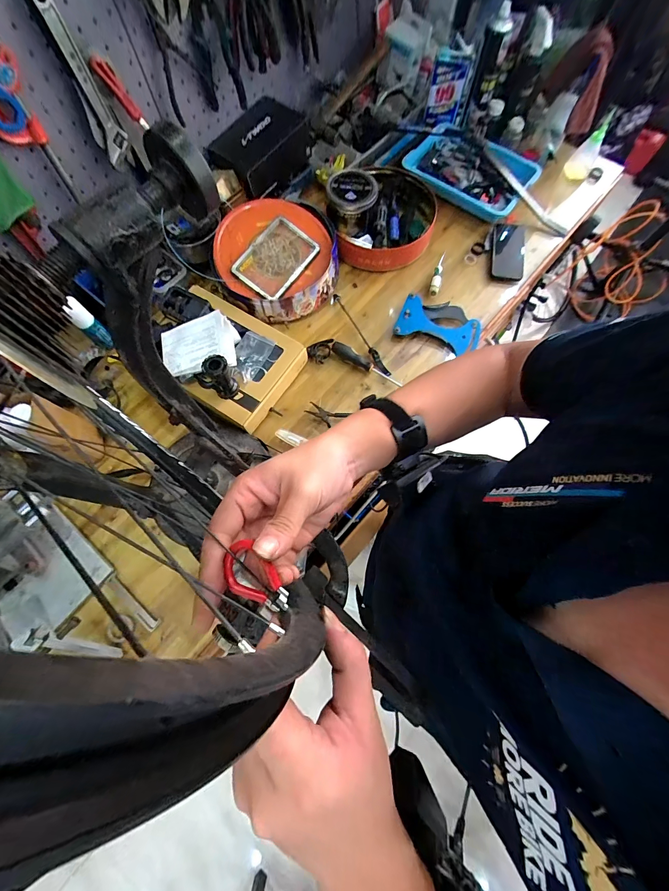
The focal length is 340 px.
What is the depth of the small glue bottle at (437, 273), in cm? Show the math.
Edge pixels: (443, 254), (432, 296)
Actual size: about 11.1 cm
Size in pixels = sqrt((443 - 432)^2 + (296 - 254)^2) = 43 px
Depth = focal length * actual size / size in pixels = 340 * 11.1 / 43 = 87.8 cm
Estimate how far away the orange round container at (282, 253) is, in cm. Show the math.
Edge pixels: (212, 258), (338, 258)
Actual size: about 29.3 cm
Size in pixels = 338 - 212 = 126 px
Depth = focal length * actual size / size in pixels = 340 * 29.3 / 126 = 79.1 cm
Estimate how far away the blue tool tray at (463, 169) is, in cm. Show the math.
Edge pixels: (413, 149), (516, 206)
Actual size: about 32.3 cm
Size in pixels = sqrt((516 - 413)^2 + (206 - 149)^2) = 118 px
Depth = focal length * actual size / size in pixels = 340 * 32.3 / 118 = 93.1 cm
